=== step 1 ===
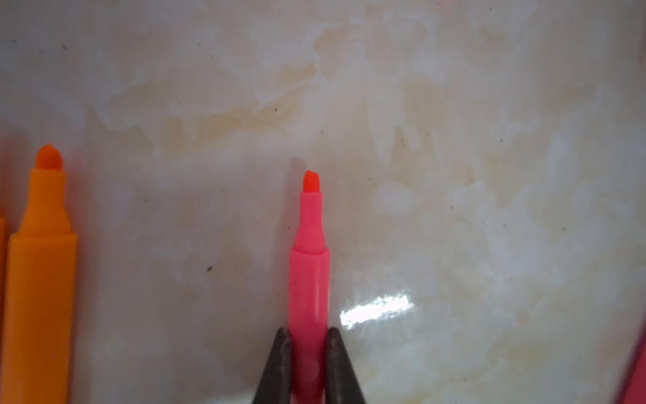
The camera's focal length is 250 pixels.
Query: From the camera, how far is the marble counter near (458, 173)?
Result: about 0.107 metres
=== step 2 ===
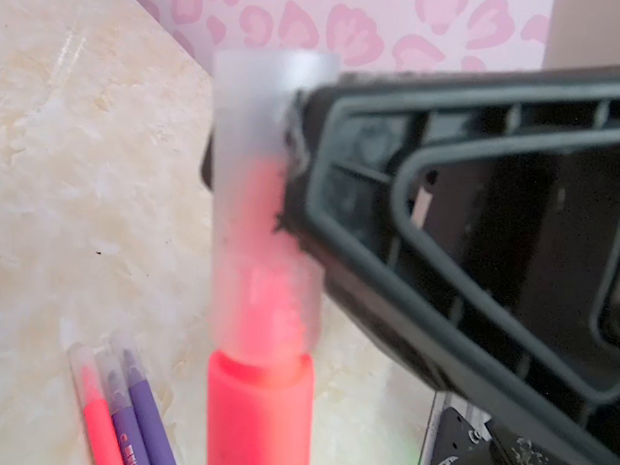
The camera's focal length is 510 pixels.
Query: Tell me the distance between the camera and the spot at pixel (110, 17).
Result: about 0.658 metres
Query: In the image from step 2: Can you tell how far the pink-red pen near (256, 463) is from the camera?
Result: about 0.067 metres
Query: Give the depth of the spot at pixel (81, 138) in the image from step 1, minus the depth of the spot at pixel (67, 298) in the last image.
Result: -0.276 metres
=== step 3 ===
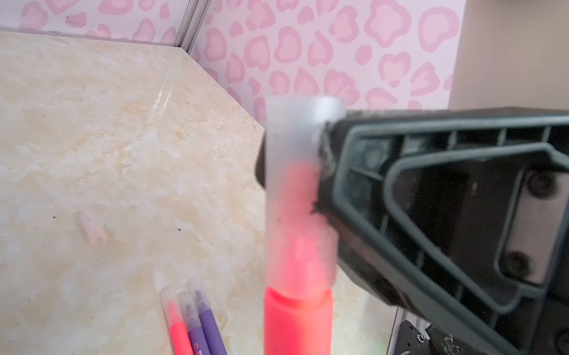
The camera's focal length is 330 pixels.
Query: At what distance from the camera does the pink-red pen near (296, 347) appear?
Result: about 0.064 metres
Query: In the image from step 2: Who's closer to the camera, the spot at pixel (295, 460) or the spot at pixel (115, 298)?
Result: the spot at pixel (295, 460)
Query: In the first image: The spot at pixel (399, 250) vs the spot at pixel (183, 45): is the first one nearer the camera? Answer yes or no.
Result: no
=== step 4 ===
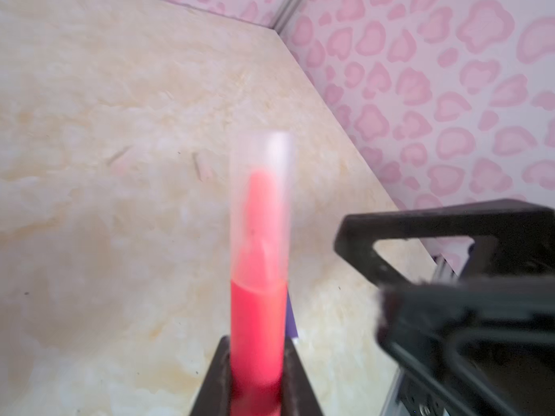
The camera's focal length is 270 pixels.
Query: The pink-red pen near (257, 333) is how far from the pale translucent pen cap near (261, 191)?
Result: about 0.034 metres
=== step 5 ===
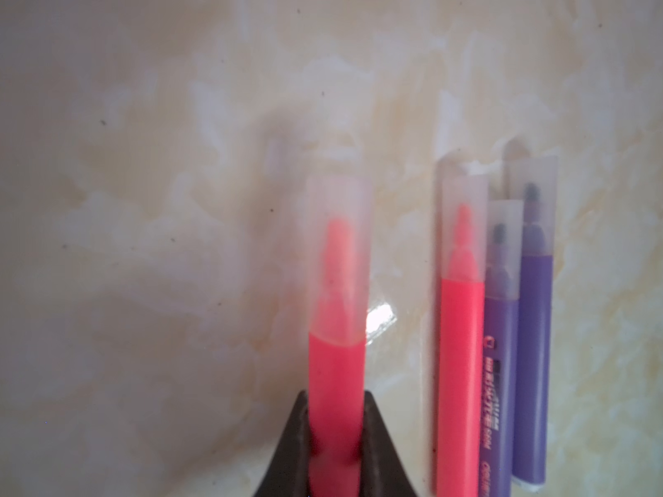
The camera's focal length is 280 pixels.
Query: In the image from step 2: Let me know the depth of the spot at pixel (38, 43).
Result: about 0.521 metres
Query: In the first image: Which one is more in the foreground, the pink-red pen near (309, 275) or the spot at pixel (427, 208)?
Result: the pink-red pen near (309, 275)
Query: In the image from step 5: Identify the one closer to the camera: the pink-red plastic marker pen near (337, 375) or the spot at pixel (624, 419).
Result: the pink-red plastic marker pen near (337, 375)
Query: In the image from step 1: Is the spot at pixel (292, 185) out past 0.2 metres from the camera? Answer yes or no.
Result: no
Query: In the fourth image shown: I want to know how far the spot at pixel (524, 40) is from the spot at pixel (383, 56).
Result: about 0.244 metres
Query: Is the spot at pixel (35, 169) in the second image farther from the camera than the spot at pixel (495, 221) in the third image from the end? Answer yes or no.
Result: yes
